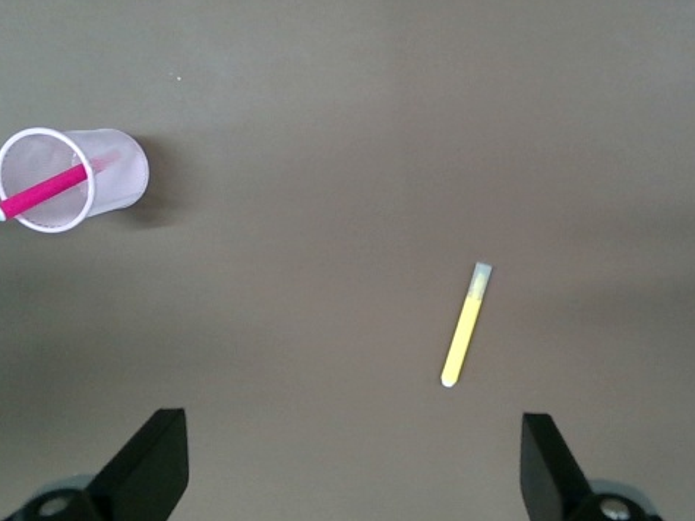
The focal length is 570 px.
[request] What horizontal-and-vertical displacement aligns the gripper with the cup at x=117, y=170?
[reply] 24.3 centimetres left / 6.3 centimetres up
[request] Looking at this frame, how far are the fingertips from the yellow pen at x=464, y=327?
[reply] about 41.7 centimetres
[request] How much does the wrist need to advance for the fingertips to be even with the cup at x=117, y=170?
[reply] about 36.8 centimetres
